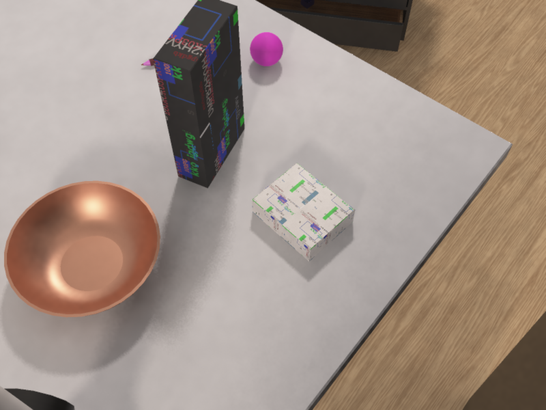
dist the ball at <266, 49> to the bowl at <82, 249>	33.7 cm
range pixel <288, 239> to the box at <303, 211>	3.5 cm
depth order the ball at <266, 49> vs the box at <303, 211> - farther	the ball
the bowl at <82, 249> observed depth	73.0 cm
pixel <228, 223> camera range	75.2 cm
